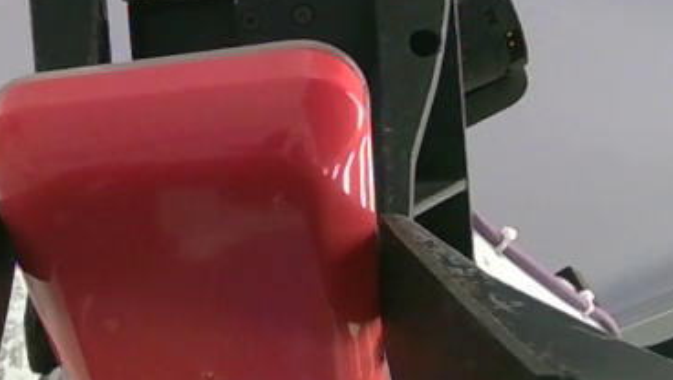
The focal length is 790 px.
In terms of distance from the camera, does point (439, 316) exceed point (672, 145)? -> No.
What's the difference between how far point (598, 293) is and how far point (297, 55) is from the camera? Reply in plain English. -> Point (598, 293) sits 785 mm further back.
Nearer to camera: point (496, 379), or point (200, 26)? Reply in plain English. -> Point (496, 379) is closer.
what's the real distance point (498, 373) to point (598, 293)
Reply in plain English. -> Straight line: 863 mm.
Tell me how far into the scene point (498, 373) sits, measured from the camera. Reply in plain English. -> Roughly 89 mm.
